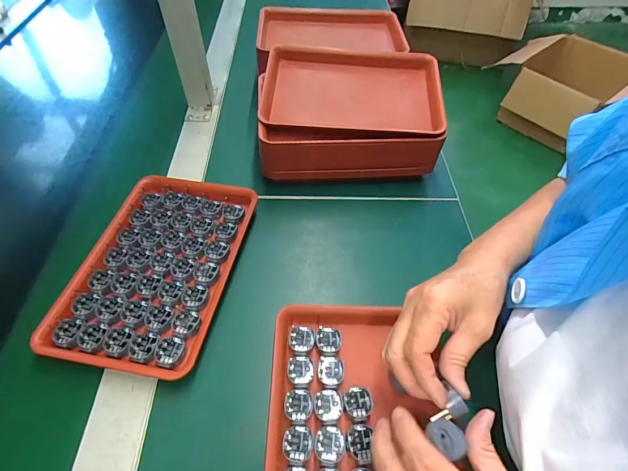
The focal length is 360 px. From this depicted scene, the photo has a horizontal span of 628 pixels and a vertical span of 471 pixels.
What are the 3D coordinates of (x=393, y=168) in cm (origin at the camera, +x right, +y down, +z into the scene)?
(10.6, -8.9, 48.3)

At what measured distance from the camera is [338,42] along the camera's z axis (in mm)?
668

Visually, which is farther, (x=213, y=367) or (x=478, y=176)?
(x=478, y=176)

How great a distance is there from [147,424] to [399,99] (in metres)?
0.47

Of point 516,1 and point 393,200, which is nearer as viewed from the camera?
point 393,200

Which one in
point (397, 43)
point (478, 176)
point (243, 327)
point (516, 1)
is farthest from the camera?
point (516, 1)

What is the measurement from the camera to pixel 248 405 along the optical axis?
337 mm

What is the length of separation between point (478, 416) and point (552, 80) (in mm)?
1836

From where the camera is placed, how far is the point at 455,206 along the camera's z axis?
1.584 ft

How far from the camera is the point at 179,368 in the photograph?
0.33 meters

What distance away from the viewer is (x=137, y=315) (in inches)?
14.29

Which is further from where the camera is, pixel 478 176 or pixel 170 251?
pixel 478 176

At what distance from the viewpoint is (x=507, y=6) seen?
5.772 ft

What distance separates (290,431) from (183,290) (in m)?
0.17

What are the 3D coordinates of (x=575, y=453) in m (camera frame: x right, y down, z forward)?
(0.154, 0.128, 0.213)

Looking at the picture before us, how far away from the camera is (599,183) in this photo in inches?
9.84

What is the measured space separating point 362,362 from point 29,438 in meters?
0.83

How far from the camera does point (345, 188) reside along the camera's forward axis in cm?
49.6

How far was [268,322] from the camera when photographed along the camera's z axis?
1.246 feet

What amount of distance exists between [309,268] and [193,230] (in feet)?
0.47

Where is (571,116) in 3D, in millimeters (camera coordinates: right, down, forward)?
(1192, -550, 1679)

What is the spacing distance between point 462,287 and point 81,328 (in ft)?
1.16

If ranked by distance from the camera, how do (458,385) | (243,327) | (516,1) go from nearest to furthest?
(458,385) → (243,327) → (516,1)
